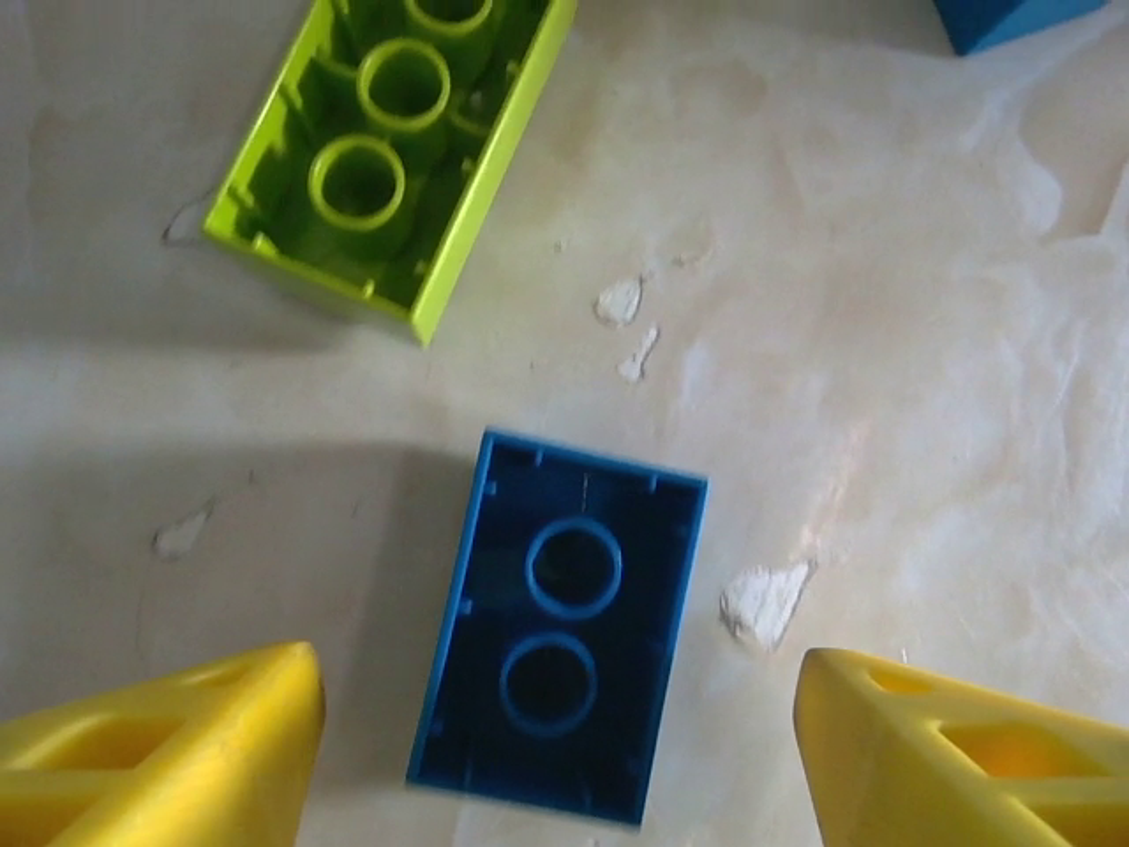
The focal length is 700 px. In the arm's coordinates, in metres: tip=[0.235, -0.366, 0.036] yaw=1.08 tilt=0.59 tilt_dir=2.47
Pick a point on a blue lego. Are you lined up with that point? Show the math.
Blue lego: at (554, 653)
Spot straight below the gripper: (557, 679)
Gap right in the picture ≈ -0.001 m
Gap up in the picture ≈ 0.004 m
Picture right, in the arm's axes = (cos(yaw), sin(yaw)) = (cos(1.08), sin(1.08)) = (0.471, 0.882)
Picture up, in the arm's axes = (-sin(yaw), cos(yaw)) = (-0.882, 0.471)
Move = gap right * picture right + gap up * picture up = -0.001 * (0.471, 0.882) + 0.004 * (-0.882, 0.471) = (-0.004, 0.001) m
Target = tip + move = (0.235, -0.366) + (-0.004, 0.001) = (0.231, -0.365) m
Distance to move = sqrt((-0.004)^2 + 0.001^2) = 0.004 m
Lined up (within 0.02 m)? 0.004 < 0.02, so yes
